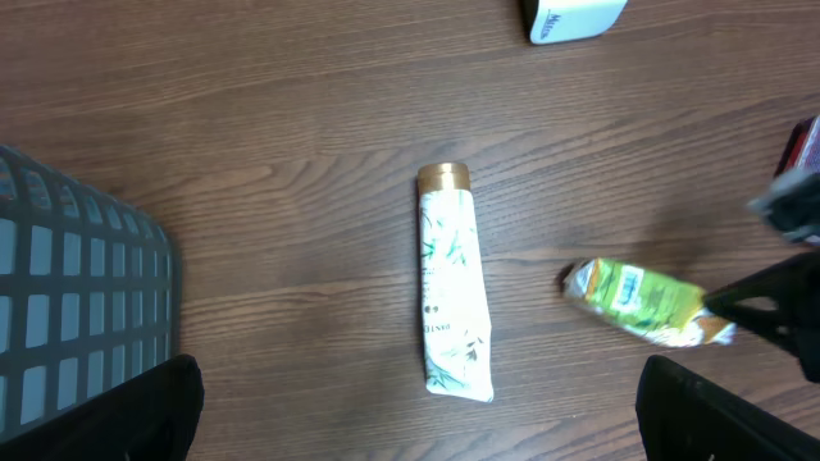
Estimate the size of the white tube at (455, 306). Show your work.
Actual span ≈ 20.2 cm
Edge pixels: (450, 163), (459, 396)
Span in pixels = sqrt((459 - 450)^2 + (396 - 163)^2) = 233 px
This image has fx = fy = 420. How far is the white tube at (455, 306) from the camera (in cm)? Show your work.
Distance from the camera = focal length * actual span / span in pixels = 420 * 20.2 / 233 = 36.4 cm
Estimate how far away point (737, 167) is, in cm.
42.2
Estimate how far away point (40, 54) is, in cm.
42.0
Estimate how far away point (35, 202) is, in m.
0.207
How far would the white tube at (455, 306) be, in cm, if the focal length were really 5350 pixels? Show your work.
Distance from the camera = focal length * actual span / span in pixels = 5350 * 20.2 / 233 = 463.8 cm
